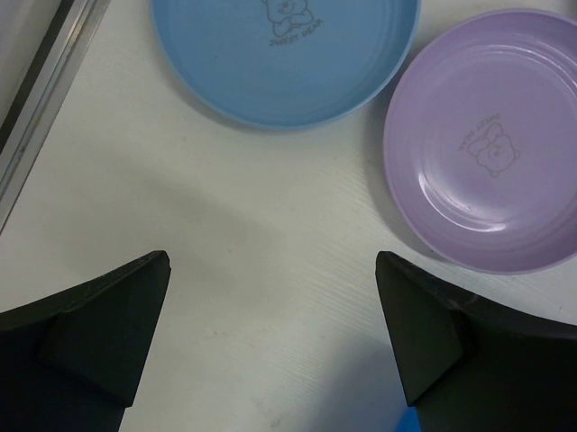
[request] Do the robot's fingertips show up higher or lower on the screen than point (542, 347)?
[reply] Higher.
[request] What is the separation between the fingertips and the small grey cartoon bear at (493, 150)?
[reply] Approx. 9.1 in.
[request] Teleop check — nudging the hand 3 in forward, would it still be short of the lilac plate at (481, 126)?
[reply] Yep.
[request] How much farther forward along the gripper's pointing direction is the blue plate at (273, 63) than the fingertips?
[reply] Approx. 7.5 in.
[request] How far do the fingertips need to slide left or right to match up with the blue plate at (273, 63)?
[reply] Left: 0.3 in.
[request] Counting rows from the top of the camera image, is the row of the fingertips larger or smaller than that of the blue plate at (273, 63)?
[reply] Larger.
